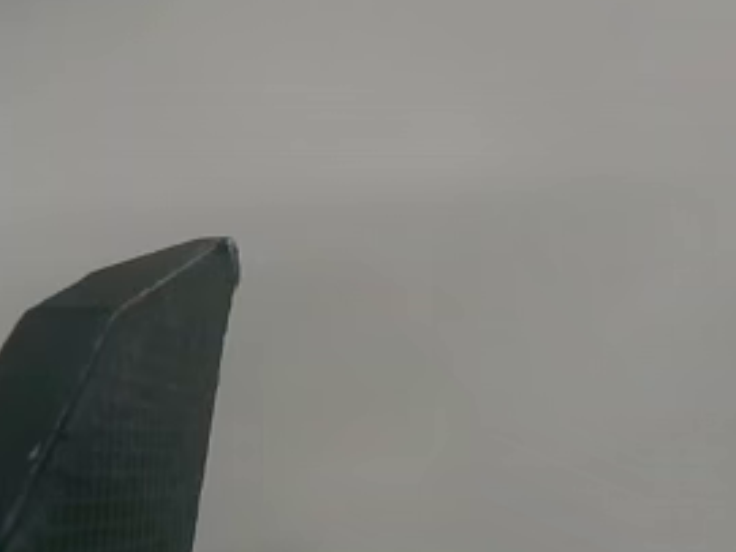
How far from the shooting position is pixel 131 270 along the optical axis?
9.1 centimetres

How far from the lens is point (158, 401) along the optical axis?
0.267 feet

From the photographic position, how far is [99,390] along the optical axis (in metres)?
0.071

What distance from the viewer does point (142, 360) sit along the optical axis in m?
0.079

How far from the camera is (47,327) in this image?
7.6 cm
